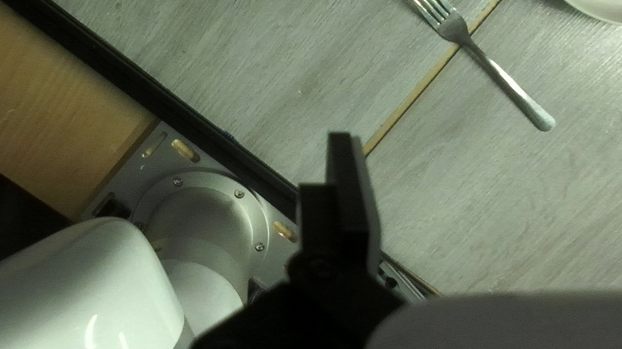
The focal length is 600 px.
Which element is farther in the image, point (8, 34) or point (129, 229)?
point (8, 34)

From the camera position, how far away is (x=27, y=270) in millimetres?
254

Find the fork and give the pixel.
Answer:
(478, 56)

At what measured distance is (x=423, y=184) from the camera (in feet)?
1.840

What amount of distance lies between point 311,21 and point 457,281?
28.6 cm

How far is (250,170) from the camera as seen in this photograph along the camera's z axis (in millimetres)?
545

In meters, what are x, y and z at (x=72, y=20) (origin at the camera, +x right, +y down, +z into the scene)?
(-0.199, -0.129, 0.493)

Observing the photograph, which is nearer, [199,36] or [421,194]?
[199,36]

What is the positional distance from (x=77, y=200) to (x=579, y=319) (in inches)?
20.80

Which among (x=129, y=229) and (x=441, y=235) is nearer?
(x=129, y=229)

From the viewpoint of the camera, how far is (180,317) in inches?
11.25

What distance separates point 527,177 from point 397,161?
12.3 centimetres

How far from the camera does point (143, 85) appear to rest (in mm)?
509

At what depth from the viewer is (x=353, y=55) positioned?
1.707ft

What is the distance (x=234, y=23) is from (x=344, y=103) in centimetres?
11.8

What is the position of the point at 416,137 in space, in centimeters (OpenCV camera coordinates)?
(9.5, -3.4, 54.6)

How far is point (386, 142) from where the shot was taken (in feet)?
1.792

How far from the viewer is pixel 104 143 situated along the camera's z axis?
0.530m
